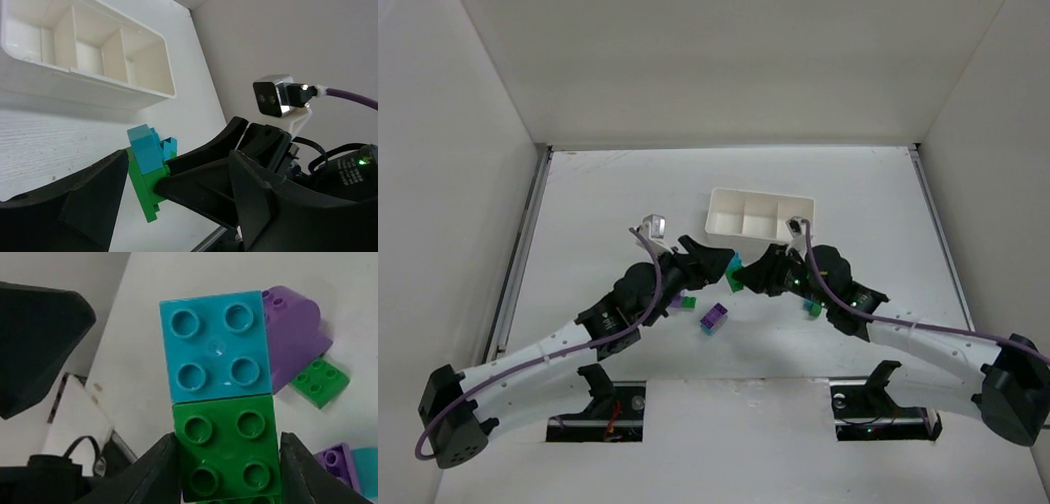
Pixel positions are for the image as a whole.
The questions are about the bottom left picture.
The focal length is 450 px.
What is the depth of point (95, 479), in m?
0.480
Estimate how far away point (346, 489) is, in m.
0.095
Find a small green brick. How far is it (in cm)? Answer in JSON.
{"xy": [320, 383], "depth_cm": 33.2}
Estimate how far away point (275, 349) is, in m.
0.318
